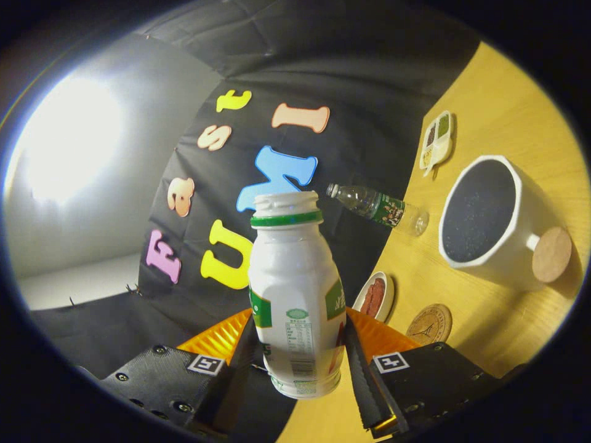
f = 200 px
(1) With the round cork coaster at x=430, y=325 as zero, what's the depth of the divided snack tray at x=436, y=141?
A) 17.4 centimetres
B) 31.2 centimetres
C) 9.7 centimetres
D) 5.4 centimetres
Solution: A) 17.4 centimetres
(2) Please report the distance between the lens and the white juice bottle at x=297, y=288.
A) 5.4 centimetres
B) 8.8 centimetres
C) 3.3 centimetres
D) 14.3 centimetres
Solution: B) 8.8 centimetres
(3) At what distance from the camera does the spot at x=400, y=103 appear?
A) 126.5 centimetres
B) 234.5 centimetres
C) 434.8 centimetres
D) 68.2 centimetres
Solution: D) 68.2 centimetres
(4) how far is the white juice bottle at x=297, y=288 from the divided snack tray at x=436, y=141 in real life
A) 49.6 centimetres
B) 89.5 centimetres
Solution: A) 49.6 centimetres
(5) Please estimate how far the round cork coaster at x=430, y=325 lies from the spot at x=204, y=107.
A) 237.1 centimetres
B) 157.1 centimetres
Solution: B) 157.1 centimetres
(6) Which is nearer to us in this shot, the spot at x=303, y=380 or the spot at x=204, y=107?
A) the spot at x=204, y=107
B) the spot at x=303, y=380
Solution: B) the spot at x=303, y=380
